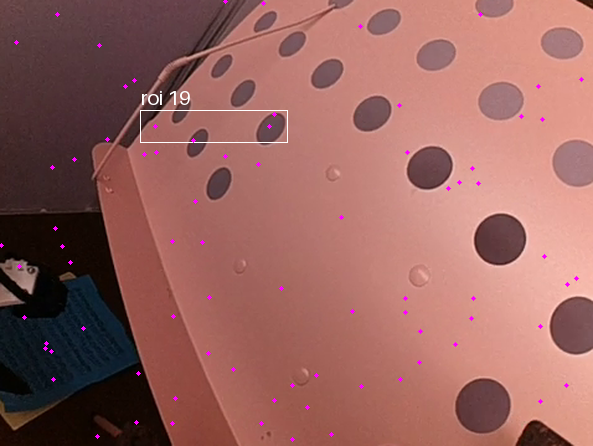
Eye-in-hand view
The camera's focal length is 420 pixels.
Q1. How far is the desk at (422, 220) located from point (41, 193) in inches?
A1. 36.8 inches

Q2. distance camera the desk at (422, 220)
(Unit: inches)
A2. 6.3 inches

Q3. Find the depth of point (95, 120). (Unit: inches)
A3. 32.5 inches

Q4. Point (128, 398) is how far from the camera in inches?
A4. 24.5 inches

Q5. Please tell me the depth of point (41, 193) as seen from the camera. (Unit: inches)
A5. 33.2 inches

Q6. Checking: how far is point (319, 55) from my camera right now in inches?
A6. 8.8 inches

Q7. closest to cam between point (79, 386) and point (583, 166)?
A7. point (583, 166)

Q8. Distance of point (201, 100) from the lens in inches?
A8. 10.8 inches

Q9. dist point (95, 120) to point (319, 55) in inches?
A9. 30.0 inches

